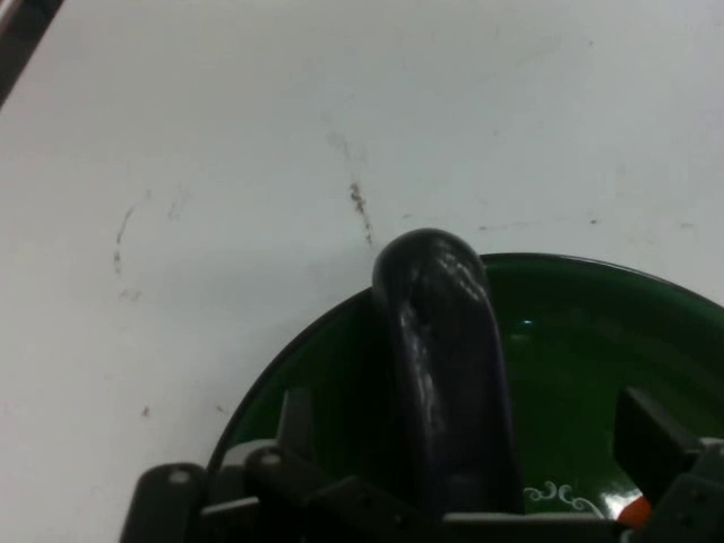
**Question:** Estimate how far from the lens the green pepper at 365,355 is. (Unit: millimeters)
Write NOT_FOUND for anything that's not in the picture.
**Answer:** NOT_FOUND

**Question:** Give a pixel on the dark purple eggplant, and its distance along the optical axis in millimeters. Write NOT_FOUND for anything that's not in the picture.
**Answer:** 444,373, 215 mm

